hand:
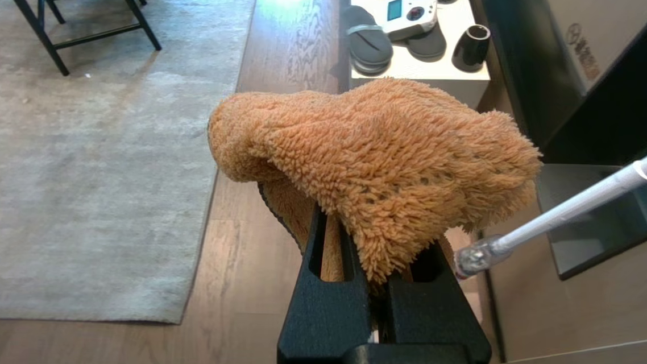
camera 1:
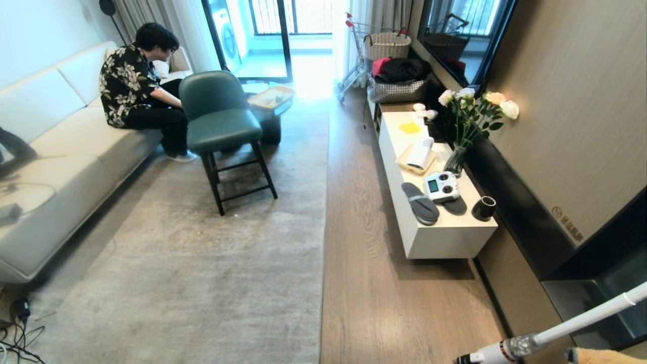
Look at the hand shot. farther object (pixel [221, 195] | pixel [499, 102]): pixel [221, 195]
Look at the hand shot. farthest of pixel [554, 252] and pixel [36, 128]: pixel [36, 128]
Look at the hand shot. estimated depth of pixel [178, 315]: 1084 millimeters
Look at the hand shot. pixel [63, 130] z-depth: 1433 millimeters
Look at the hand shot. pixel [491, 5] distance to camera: 1116 millimeters
